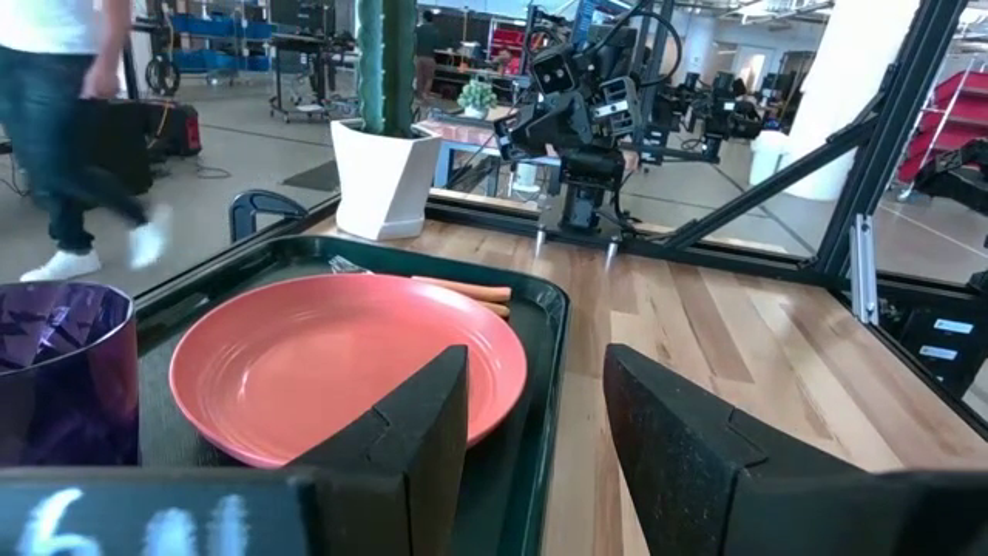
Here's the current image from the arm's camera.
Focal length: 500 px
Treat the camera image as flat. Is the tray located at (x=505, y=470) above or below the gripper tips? The tray located at (x=505, y=470) appears below the gripper tips in the camera image.
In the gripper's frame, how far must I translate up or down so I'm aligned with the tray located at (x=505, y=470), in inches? For the arm to point straight at the tray located at (x=505, y=470), its up/down shift in the tool frame is 6.8 in down.
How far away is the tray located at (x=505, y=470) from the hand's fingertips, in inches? My estimate: 9.5 in.
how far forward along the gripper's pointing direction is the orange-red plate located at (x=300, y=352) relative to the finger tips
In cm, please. The orange-red plate located at (x=300, y=352) is 26.8 cm ahead.
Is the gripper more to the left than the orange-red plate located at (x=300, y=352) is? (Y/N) N
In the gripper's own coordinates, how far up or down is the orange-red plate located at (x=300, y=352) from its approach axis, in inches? The TCP, moving up or down in the end effector's frame to center on the orange-red plate located at (x=300, y=352), needs to go 5.5 in down.
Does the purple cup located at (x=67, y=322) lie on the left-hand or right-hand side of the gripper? Left, as far as I can tell.
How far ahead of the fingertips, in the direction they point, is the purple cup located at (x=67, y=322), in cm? Close to 13.5 cm.
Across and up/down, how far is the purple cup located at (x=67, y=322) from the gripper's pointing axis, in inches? The in-plane displacement from the gripper axis to the purple cup located at (x=67, y=322) amounts to 9.1 in left and 2.0 in down.
